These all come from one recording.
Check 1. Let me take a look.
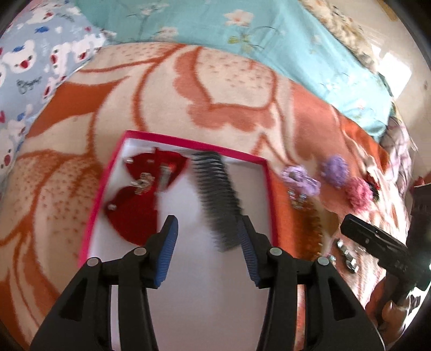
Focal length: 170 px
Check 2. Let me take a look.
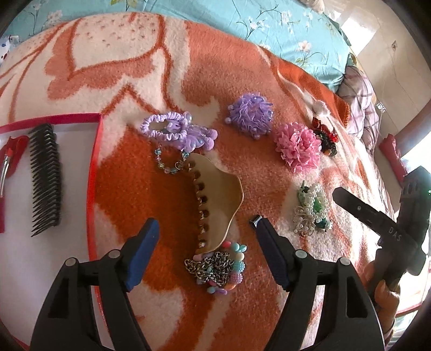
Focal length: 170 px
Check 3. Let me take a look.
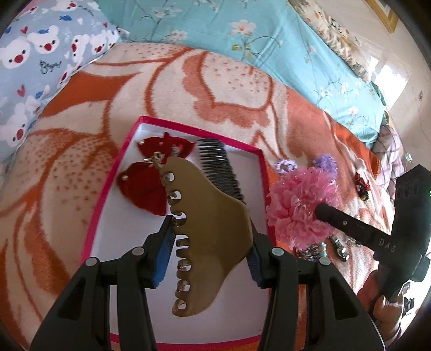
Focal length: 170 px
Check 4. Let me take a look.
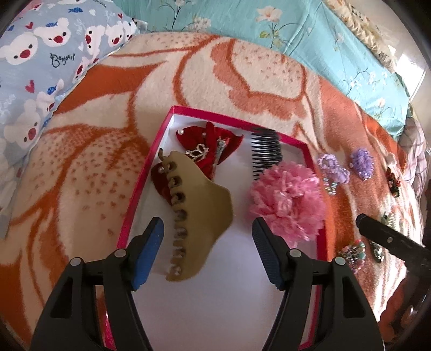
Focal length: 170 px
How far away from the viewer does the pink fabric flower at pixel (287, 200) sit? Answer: 5.6 inches
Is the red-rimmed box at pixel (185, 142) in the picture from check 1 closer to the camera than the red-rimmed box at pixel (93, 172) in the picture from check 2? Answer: no
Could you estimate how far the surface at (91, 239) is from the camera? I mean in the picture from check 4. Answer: 5.1 inches
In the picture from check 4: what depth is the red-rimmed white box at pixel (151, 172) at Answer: 6.7 inches
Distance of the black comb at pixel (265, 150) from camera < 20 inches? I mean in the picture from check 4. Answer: yes
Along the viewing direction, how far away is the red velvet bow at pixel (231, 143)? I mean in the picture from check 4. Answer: 8.1 inches
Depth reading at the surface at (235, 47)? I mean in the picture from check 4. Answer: 11.9 inches
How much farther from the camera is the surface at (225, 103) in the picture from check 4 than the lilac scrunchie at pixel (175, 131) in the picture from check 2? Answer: 2.1 inches
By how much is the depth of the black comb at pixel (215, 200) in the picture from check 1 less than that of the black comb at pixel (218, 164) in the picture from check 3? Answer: 1.5 inches
